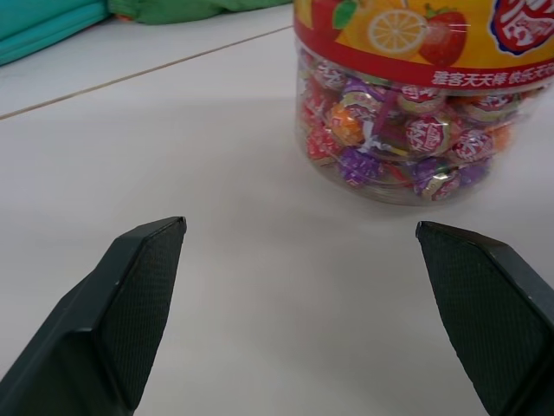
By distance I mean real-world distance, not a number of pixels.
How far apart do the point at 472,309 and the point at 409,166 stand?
0.360 ft

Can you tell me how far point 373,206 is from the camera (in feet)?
0.663

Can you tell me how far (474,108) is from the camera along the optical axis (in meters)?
0.144

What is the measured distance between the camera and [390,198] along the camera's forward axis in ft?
0.617

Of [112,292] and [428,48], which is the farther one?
[428,48]

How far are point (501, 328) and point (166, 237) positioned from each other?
7.6cm

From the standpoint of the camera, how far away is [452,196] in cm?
18.6

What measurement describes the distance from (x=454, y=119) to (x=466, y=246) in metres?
0.095

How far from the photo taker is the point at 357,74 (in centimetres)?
14.8

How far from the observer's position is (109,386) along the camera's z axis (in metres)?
0.061

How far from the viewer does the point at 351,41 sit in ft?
0.444

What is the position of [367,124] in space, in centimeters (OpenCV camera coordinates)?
(4.3, -4.1, 16.3)

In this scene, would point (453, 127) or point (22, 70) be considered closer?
point (453, 127)

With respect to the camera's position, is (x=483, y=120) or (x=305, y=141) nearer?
(x=483, y=120)

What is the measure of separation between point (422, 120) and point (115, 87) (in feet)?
0.879

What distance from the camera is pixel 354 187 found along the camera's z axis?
0.629 feet

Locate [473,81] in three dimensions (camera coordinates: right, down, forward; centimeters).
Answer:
(7.6, -4.9, 13.0)

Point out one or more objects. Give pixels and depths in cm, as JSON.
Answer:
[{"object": "jar", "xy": [407, 104], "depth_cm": 14.7}]
